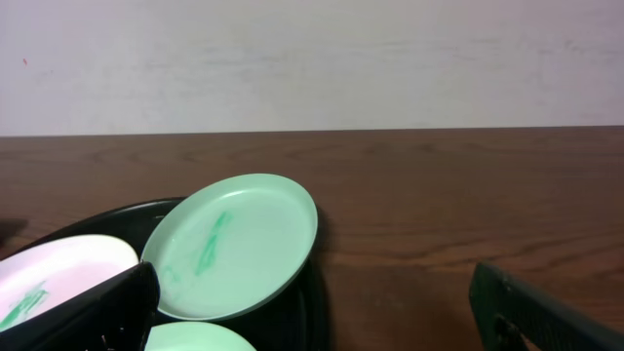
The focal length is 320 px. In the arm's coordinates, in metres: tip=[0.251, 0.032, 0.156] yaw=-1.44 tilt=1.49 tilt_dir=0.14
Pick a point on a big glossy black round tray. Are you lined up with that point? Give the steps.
Big glossy black round tray: pixel (287, 327)
Going straight down, the gripper lands: below the image
Error right in the image ≈ -0.036 m
Error up in the image ≈ 0.100 m
Image right, in the arm's axes = (cos(yaw), sin(yaw)) = (cos(-1.44), sin(-1.44)) = (0.130, -0.991)
Image up, in the arm's axes = (-sin(yaw), cos(yaw)) = (0.991, 0.130)
Move = error right · image right + error up · image up = -0.036 · (0.130, -0.991) + 0.100 · (0.991, 0.130) = (0.094, 0.049) m
Goal = tip + move = (0.251, 0.032) + (0.094, 0.049) = (0.345, 0.081) m
Length of the move = √(0.094² + 0.049²) = 0.106 m
Lined up (within 0.02 m)? 0.106 ≥ 0.02, so no
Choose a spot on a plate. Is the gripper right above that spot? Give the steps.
Plate: pixel (57, 269)
Going straight down, the gripper lands: below the image
Error right in the image ≈ -0.290 m
Error up in the image ≈ 0.177 m
Image right, in the arm's axes = (cos(yaw), sin(yaw)) = (cos(-1.44), sin(-1.44)) = (0.130, -0.991)
Image up, in the arm's axes = (-sin(yaw), cos(yaw)) = (0.991, 0.130)
Move = error right · image right + error up · image up = -0.290 · (0.130, -0.991) + 0.177 · (0.991, 0.130) = (0.138, 0.310) m
Goal = tip + move = (0.251, 0.032) + (0.138, 0.310) = (0.389, 0.342) m
Length of the move = √(0.138² + 0.310²) = 0.339 m
Lined up (within 0.02 m)? 0.339 ≥ 0.02, so no
